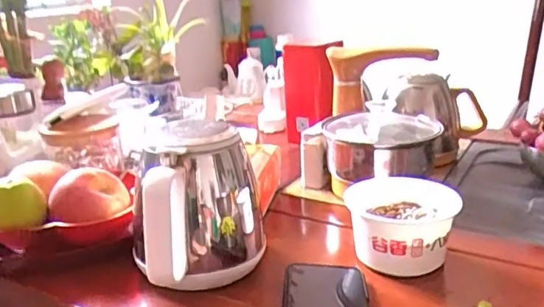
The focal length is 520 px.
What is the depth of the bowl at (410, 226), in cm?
56.3
